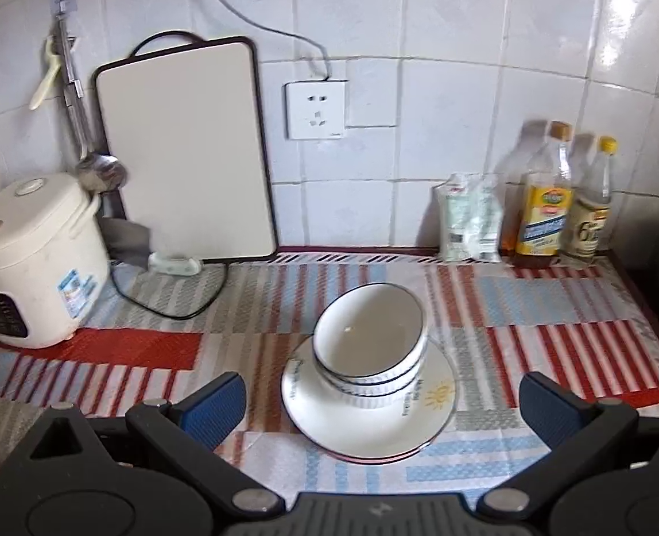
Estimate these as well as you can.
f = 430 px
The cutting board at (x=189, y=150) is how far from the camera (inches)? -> 24.6 inches.
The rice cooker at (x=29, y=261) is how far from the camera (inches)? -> 19.5 inches.
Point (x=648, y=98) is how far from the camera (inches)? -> 21.1 inches.
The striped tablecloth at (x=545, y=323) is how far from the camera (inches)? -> 23.2 inches.
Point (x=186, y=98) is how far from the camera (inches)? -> 22.8 inches.
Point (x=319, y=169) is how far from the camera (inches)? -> 26.5 inches.
